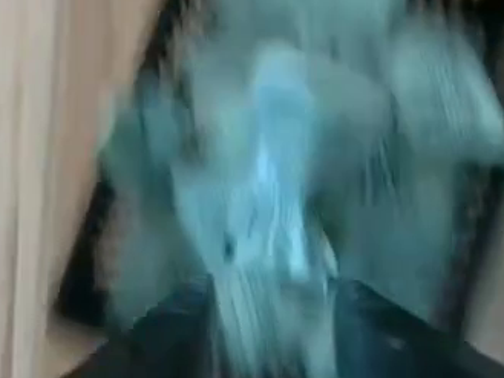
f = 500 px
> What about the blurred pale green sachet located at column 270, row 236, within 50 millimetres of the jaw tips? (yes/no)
Yes
